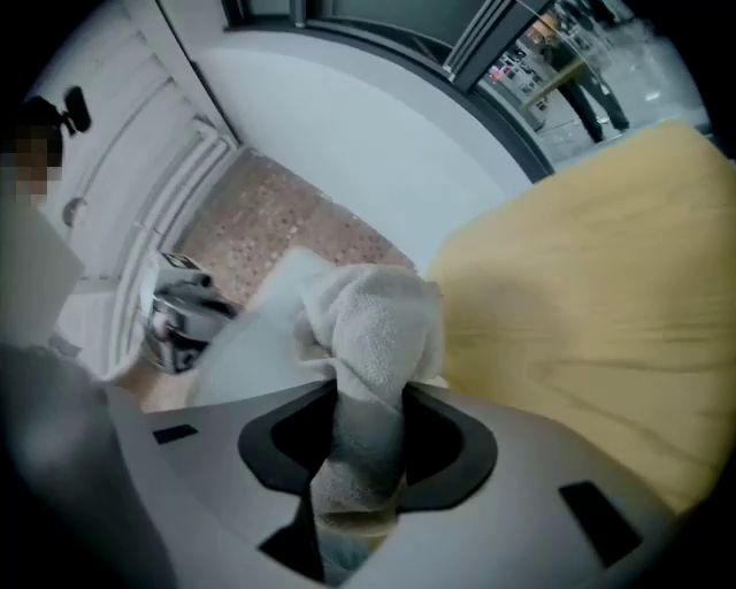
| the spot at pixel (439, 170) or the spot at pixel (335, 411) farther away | spot at pixel (439, 170) |
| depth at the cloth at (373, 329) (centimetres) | 9.9 |
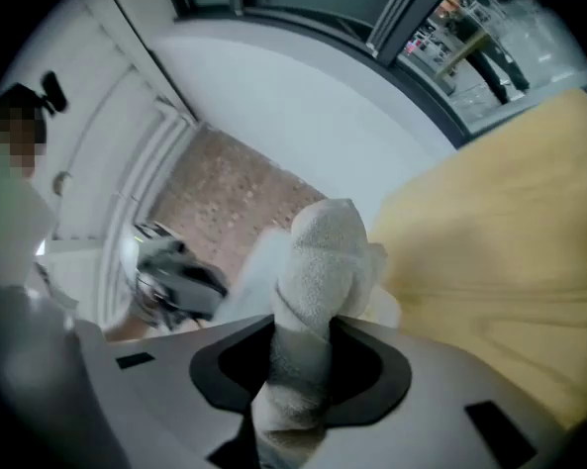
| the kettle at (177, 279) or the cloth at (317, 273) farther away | kettle |
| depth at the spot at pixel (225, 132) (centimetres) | 151.2 |
